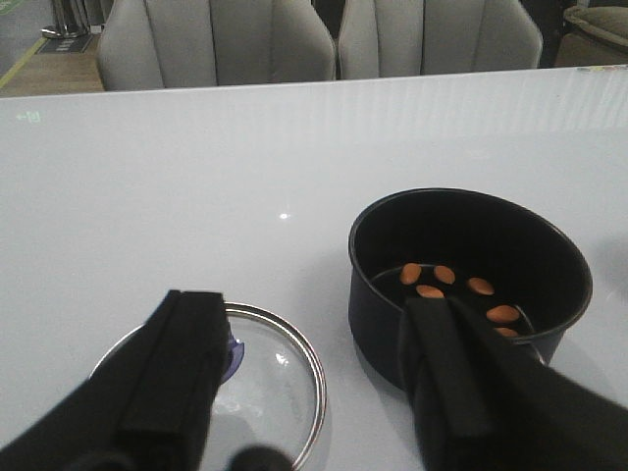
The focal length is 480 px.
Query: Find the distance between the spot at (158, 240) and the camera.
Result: I'd estimate 49.5 cm.
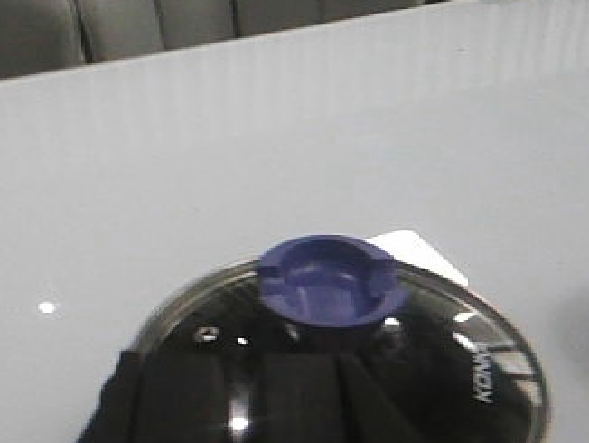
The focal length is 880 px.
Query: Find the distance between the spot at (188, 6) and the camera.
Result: I'd estimate 118.0 cm.
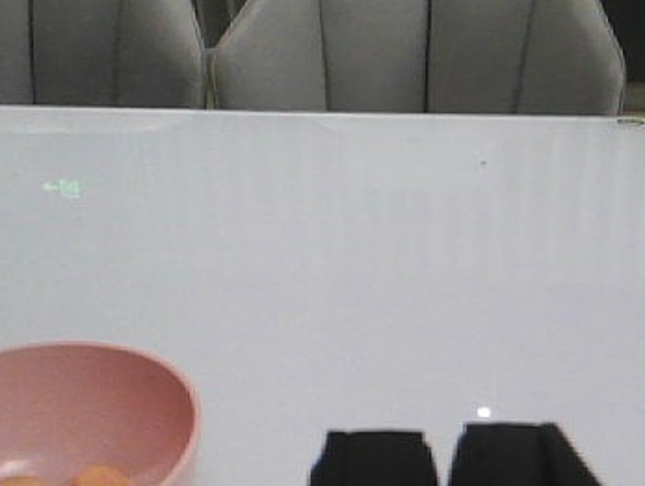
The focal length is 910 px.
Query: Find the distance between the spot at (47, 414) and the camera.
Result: I'd estimate 39.0 cm.
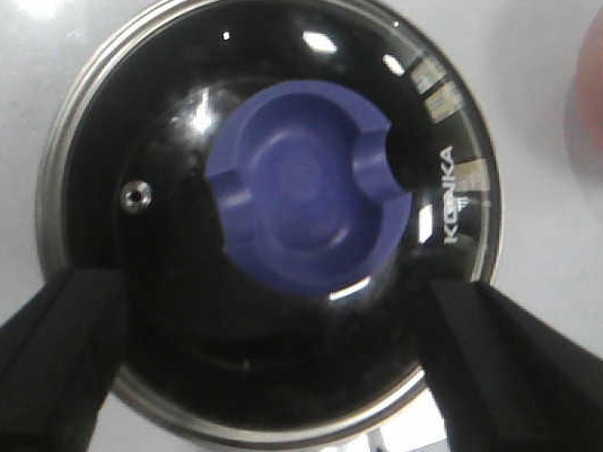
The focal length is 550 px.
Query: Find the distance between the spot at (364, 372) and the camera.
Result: I'd estimate 22.5 cm.
